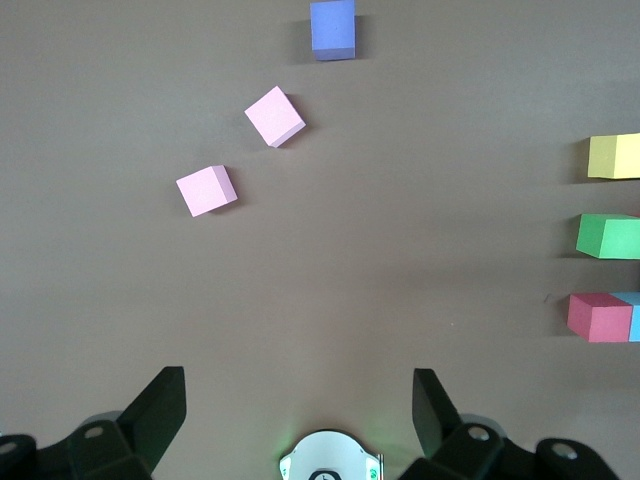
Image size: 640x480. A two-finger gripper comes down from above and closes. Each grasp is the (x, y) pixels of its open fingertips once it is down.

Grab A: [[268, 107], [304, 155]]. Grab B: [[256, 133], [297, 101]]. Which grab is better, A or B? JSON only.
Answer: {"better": "B", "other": "finger_hits_object"}

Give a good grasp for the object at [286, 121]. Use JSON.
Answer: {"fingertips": [[256, 134], [298, 102]]}

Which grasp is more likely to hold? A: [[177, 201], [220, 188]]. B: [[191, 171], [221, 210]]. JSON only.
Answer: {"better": "B", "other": "finger_hits_object"}

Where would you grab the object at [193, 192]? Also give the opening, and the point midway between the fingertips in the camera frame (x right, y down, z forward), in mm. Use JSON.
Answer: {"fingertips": [[196, 167], [216, 214]], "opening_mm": 80, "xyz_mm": [-184, -84, 614]}

